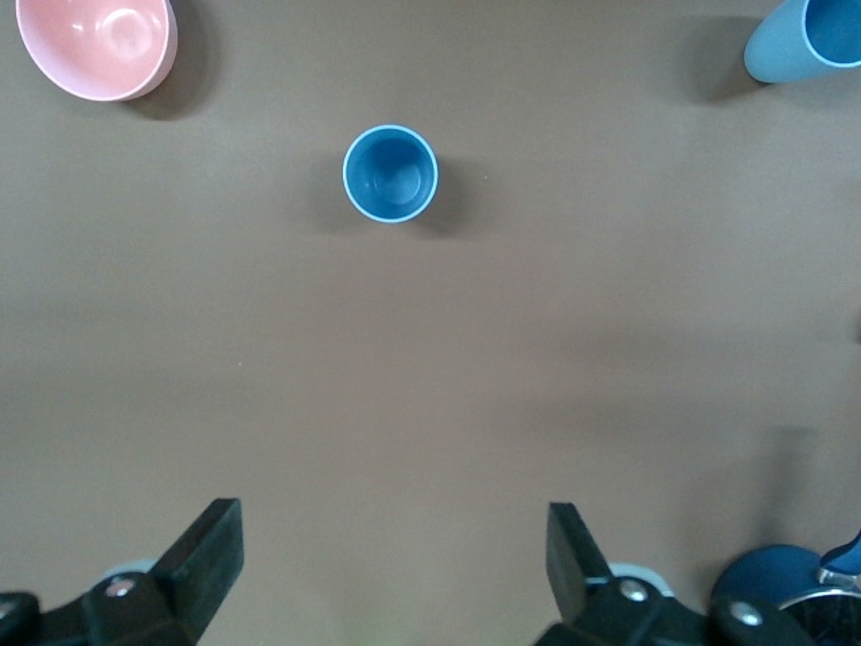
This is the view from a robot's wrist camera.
Do you know how far the fingertips are from the cup at [390, 164]?
A. 139 cm
B. 24 cm
C. 42 cm
D. 77 cm
Answer: C
